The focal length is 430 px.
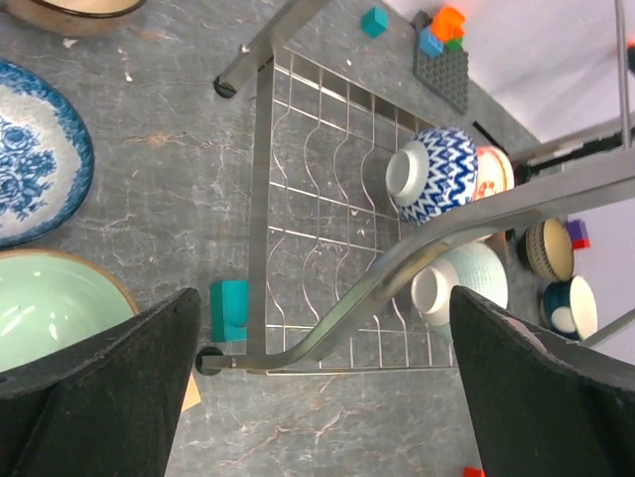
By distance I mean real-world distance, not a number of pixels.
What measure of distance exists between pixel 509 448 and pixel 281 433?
327 mm

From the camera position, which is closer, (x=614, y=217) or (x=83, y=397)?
(x=83, y=397)

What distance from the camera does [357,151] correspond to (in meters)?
0.528

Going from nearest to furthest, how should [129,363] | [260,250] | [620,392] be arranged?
1. [620,392]
2. [129,363]
3. [260,250]

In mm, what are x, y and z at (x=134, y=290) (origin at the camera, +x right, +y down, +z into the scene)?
(-143, 41, 337)

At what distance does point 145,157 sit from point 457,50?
57.9cm

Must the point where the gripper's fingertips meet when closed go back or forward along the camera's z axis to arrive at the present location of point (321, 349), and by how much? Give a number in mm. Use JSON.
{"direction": "forward", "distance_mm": 94}

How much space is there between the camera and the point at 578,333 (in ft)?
2.230

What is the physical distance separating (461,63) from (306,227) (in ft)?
1.532

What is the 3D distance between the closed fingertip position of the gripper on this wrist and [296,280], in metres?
0.286

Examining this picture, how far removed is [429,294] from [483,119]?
1.492 ft

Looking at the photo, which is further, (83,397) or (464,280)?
(464,280)

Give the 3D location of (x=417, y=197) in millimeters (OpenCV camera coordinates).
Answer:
(101, -42, 433)

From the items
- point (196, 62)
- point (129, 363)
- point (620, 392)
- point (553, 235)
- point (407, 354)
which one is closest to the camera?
point (620, 392)

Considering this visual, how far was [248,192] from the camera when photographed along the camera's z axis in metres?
0.419

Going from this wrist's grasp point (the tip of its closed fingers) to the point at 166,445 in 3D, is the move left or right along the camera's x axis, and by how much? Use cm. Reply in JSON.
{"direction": "left", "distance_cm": 4.3}

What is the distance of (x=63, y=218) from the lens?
267 mm

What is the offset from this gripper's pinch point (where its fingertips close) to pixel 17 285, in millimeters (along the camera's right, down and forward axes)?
(-177, 8, 103)

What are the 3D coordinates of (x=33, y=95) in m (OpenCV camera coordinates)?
(-0.184, -0.092, 0.279)

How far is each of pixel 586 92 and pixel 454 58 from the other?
11.28 inches

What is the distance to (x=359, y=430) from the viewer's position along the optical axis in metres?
0.444

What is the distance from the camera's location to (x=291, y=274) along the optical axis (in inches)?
16.97

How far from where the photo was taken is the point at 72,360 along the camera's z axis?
0.086 m

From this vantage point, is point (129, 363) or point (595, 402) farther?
point (129, 363)

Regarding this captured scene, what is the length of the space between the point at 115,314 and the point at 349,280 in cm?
26.1

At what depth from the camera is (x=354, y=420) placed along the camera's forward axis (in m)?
0.442

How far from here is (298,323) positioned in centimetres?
42.4
